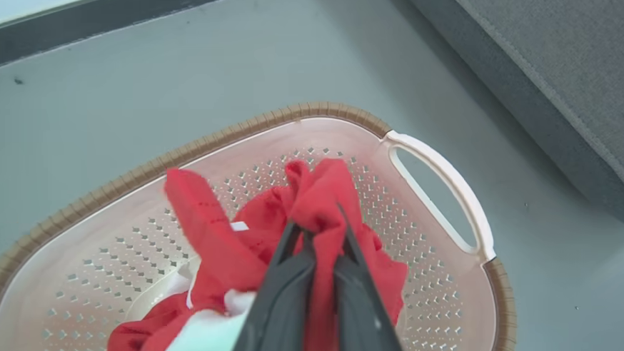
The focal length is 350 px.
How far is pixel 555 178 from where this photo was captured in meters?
0.442

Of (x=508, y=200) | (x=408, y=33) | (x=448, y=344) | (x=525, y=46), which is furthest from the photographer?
(x=408, y=33)

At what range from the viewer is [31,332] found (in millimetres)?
201

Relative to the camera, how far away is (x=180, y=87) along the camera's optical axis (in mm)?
433

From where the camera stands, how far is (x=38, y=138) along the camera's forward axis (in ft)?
1.259

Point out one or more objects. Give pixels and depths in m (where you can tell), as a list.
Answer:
- clothing (215,240)
- basket (72,212): 0.207 m

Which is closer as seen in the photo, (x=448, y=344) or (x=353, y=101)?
(x=448, y=344)

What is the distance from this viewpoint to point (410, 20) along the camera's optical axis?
0.526 metres

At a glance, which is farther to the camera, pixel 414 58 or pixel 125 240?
pixel 414 58

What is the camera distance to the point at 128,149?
1.281 feet

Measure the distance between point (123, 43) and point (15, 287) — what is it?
0.355m

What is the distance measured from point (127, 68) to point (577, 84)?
0.493 metres

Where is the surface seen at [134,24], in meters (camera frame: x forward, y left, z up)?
(0.467, 0.235, 0.201)

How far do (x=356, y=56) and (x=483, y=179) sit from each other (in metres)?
0.236

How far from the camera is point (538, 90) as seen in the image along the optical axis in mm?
354

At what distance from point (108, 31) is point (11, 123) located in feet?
0.544

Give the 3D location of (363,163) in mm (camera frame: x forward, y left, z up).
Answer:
(289, -43, 11)

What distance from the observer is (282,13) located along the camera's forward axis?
19.82 inches
